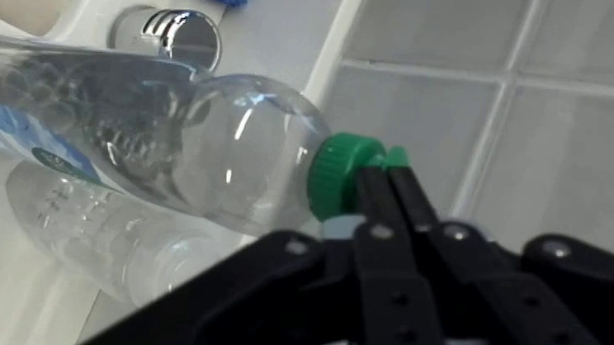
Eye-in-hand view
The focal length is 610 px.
Depth to the green cap at 338,177, please. (Unit: mm)
173 mm
Depth to the point at 10,252, please. (Unit: mm)
331 mm
Depth to the point at 538,62, please. (Unit: mm)
268 mm
Depth to the point at 222,249, please. (Unit: mm)
263 mm
Depth to the point at 374,277, please. (Unit: mm)
106 mm
